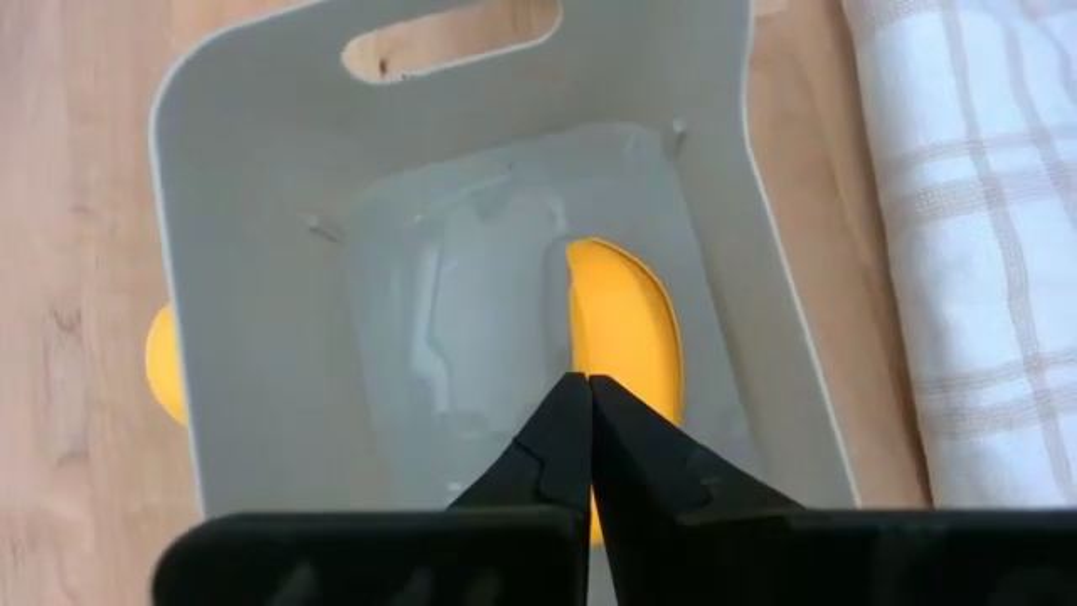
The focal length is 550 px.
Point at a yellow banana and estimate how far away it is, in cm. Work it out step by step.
Pixel: (631, 329)
Edges: (569, 334), (678, 330)
Span in pixels = √((678 - 569)² + (334 - 330)²) = 109 px
True span ≈ 3.2 cm
Depth = focal length · true span / span in pixels = 550 · 3.2 / 109 = 16.1 cm
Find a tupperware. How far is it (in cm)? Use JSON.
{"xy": [253, 253], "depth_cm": 14.6}
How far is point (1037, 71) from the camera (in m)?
0.165
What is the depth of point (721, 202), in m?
0.163
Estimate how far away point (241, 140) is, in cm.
13.9
